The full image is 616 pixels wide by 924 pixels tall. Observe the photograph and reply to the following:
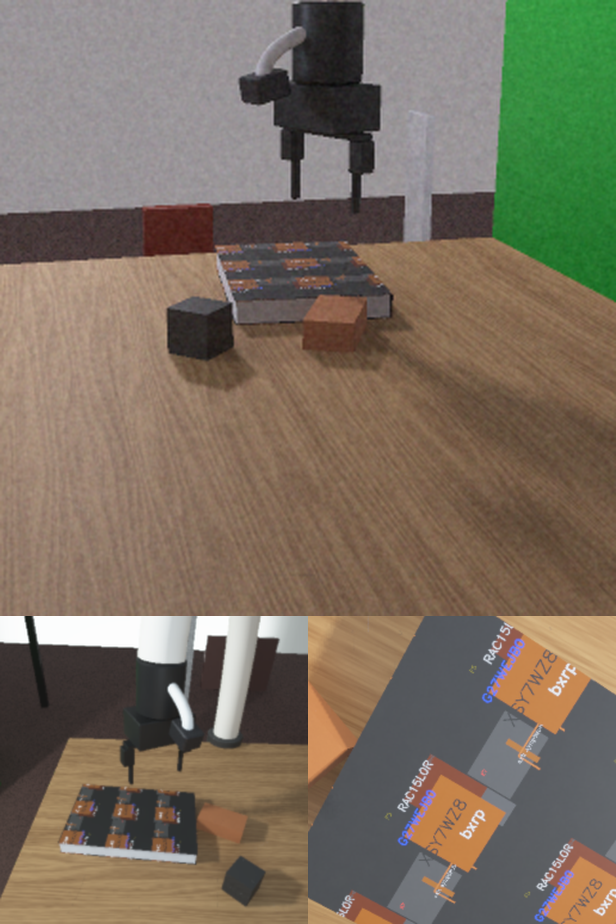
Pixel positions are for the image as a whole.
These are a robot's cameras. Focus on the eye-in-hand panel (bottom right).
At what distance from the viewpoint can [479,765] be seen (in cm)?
17.5

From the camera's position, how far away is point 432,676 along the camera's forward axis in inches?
6.73

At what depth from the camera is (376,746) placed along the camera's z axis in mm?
176

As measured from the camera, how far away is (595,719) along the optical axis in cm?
17.0

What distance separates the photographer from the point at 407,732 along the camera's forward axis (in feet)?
0.573

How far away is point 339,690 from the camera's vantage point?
197mm

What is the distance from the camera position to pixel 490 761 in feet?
0.573

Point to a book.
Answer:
(546, 835)
